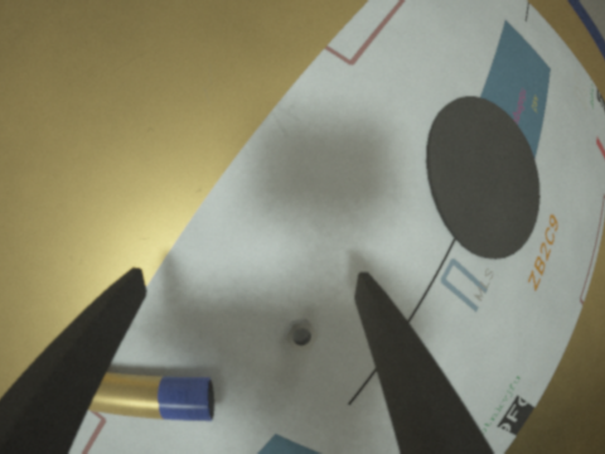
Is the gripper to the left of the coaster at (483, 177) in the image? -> yes
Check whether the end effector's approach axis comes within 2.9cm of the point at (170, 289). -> no
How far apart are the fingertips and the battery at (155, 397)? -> 6.6cm
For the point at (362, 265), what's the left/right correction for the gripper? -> 5.1cm to the right
